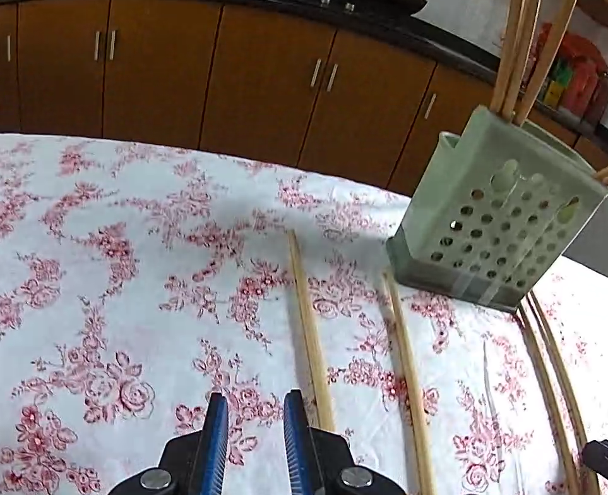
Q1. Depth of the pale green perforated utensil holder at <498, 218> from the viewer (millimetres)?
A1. 249 mm.

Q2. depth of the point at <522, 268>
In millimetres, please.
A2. 281 mm.

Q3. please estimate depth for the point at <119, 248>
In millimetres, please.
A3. 229 mm.

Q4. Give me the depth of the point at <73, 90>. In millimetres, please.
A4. 1168 mm.

